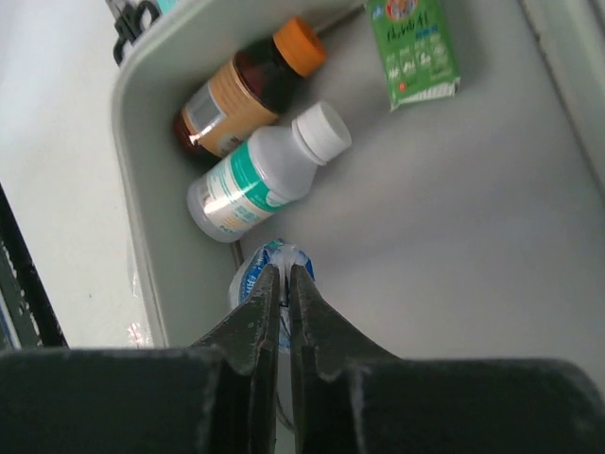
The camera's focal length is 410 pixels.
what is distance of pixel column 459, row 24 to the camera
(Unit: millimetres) 204 mm
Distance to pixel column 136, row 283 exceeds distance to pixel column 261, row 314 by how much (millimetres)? 254 mm
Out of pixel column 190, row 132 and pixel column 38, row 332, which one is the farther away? pixel column 38, row 332
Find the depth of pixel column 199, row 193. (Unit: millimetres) 240 mm
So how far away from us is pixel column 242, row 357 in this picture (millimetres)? 72 mm
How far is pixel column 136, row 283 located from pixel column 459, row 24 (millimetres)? 306 mm
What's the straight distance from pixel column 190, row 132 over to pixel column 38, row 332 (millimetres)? 348 mm
